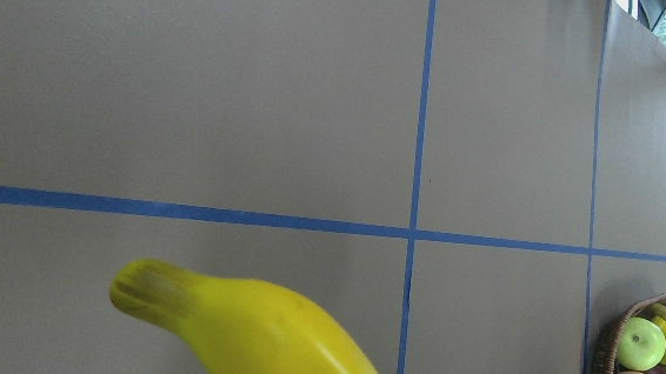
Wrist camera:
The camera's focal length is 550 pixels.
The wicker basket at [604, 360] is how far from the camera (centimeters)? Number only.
77.3
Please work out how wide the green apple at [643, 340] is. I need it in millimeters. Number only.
62
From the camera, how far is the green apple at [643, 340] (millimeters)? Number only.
781
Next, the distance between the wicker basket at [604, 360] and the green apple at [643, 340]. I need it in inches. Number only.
2.6
